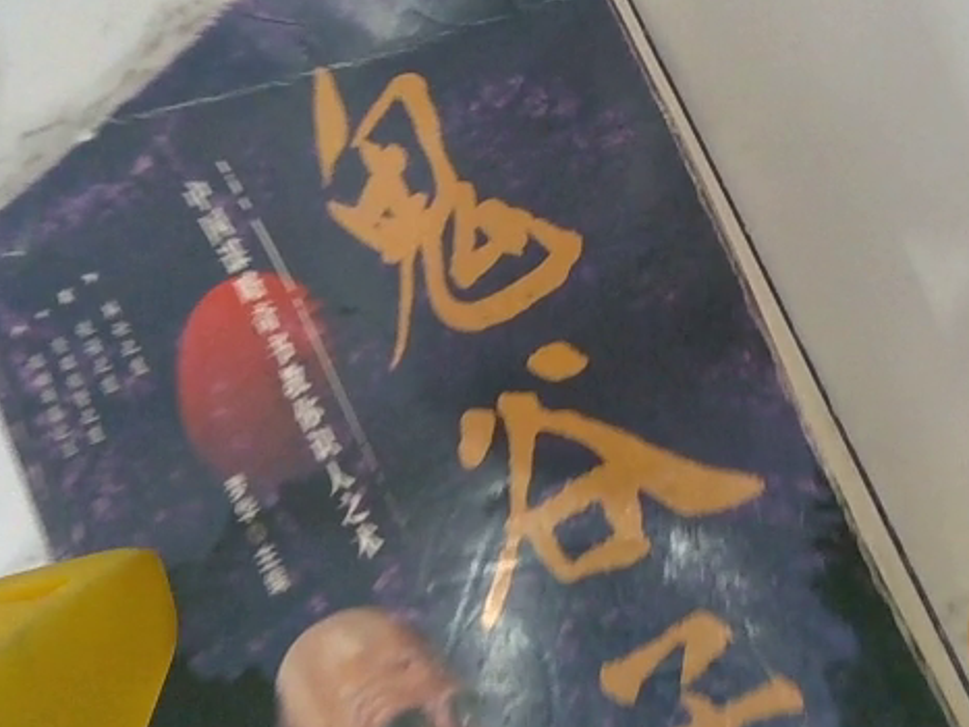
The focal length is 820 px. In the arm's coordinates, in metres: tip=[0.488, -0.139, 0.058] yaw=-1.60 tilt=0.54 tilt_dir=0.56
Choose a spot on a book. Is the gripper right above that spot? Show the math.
Book: pixel (424, 401)
Spot straight below the gripper: (626, 541)
Offset right in the picture ≈ -0.032 m
Offset up in the picture ≈ 0.018 m
Picture right, in the arm's axes = (cos(yaw), sin(yaw)) = (cos(-1.60), sin(-1.60)) = (-0.029, -1.000)
Picture up, in the arm's axes = (-sin(yaw), cos(yaw)) = (1.000, -0.029)
Move = offset right × picture right + offset up × picture up = -0.032 × (-0.029, -1.000) + 0.018 × (1.000, -0.029) = (0.019, 0.031) m
New position = tip + move = (0.488, -0.139) + (0.019, 0.031) = (0.507, -0.108) m
Length of the move = √(0.019² + 0.031²) = 0.036 m
Lined up (within 0.02 m)? 0.036 ≥ 0.02, so no
